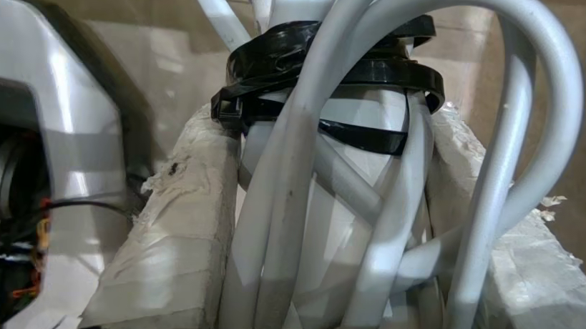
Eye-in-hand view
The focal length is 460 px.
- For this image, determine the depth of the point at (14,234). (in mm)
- 646mm
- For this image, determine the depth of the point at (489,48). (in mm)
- 781mm
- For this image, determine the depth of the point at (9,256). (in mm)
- 662mm
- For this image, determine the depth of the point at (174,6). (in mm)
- 718mm
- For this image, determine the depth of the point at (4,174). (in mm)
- 598mm
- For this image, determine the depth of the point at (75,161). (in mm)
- 559mm
